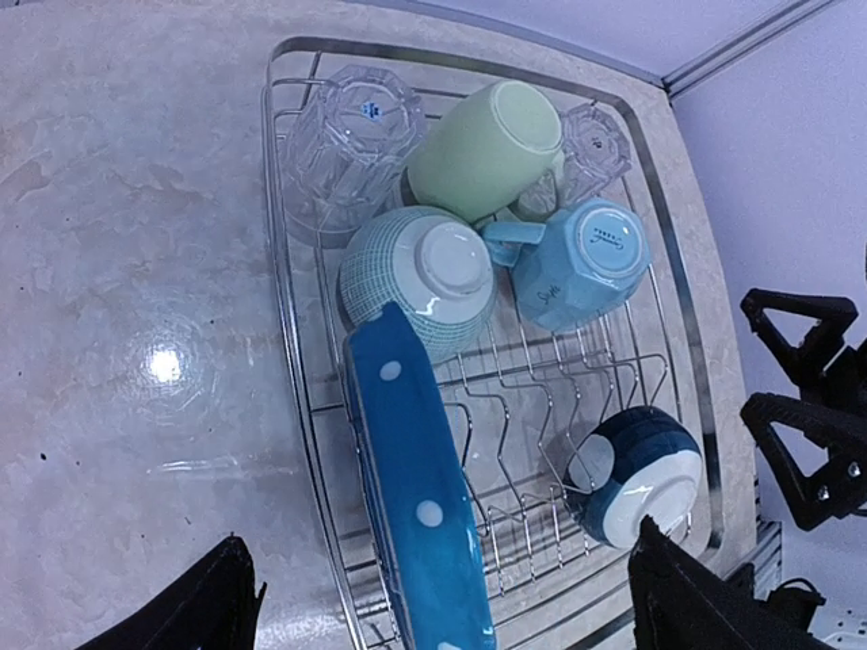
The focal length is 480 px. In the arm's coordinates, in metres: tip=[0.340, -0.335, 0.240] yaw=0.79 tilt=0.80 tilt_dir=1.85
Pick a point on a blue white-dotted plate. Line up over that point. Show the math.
Blue white-dotted plate: at (420, 507)
Where the gripper would land: (282, 474)
Error right in the image ≈ 0.014 m
Error up in the image ≈ 0.006 m (measured in the arm's xy plane; from this camera angle, the point appears below the landing spot)
Image right, in the arm's axes = (cos(yaw), sin(yaw)) = (cos(0.79), sin(0.79)) = (0.704, 0.710)
Image up, in the arm's axes = (-sin(yaw), cos(yaw)) = (-0.710, 0.704)
Move = error right × image right + error up × image up = 0.014 × (0.704, 0.710) + 0.006 × (-0.710, 0.704) = (0.006, 0.014) m
New position = tip + move = (0.340, -0.335) + (0.006, 0.014) = (0.346, -0.321) m
Distance to move = √(0.006² + 0.014²) = 0.015 m
Lined up to begin with (within 0.02 m)? 0.015 < 0.02, so yes
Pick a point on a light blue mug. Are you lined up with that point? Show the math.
Light blue mug: at (579, 263)
Where the gripper would land: (282, 474)
Error right in the image ≈ 0.149 m
Error up in the image ≈ 0.125 m
Image right, in the arm's axes = (cos(yaw), sin(yaw)) = (cos(0.79), sin(0.79)) = (0.704, 0.710)
Image up, in the arm's axes = (-sin(yaw), cos(yaw)) = (-0.710, 0.704)
Move = error right × image right + error up × image up = 0.149 × (0.704, 0.710) + 0.125 × (-0.710, 0.704) = (0.016, 0.194) m
New position = tip + move = (0.340, -0.335) + (0.016, 0.194) = (0.356, -0.141) m
Distance to move = √(0.016² + 0.194²) = 0.195 m
Lined up (within 0.02 m)? 0.195 ≥ 0.02, so no
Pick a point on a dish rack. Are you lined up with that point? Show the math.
Dish rack: at (579, 603)
Where the gripper would land: (282, 474)
Error right in the image ≈ 0.262 m
Error up in the image ≈ -0.142 m
Image right, in the arm's axes = (cos(yaw), sin(yaw)) = (cos(0.79), sin(0.79)) = (0.704, 0.710)
Image up, in the arm's axes = (-sin(yaw), cos(yaw)) = (-0.710, 0.704)
Move = error right × image right + error up × image up = 0.262 × (0.704, 0.710) + (-0.142) × (-0.710, 0.704) = (0.285, 0.086) m
New position = tip + move = (0.340, -0.335) + (0.285, 0.086) = (0.625, -0.249) m
Distance to move = √(0.285² + 0.086²) = 0.298 m
Lined up (within 0.02 m)? 0.298 ≥ 0.02, so no
